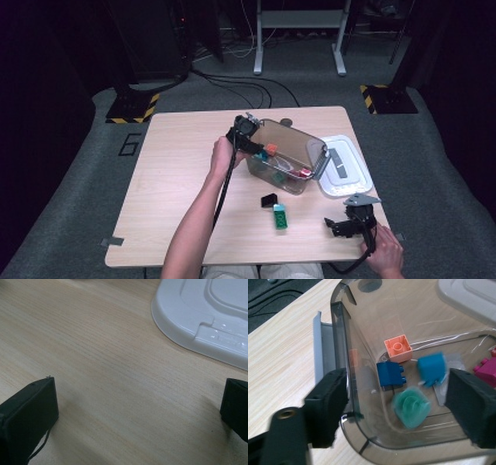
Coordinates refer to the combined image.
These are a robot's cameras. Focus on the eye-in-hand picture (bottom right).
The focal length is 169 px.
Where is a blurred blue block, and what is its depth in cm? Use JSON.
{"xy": [431, 367], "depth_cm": 22.2}
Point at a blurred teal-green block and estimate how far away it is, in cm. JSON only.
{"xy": [411, 407], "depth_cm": 20.9}
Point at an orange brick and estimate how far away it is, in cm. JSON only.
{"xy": [397, 348], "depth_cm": 23.7}
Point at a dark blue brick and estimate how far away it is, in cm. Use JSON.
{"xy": [390, 375], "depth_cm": 21.3}
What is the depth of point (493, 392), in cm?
7.2
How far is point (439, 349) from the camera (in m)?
0.253
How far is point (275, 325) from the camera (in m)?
0.312
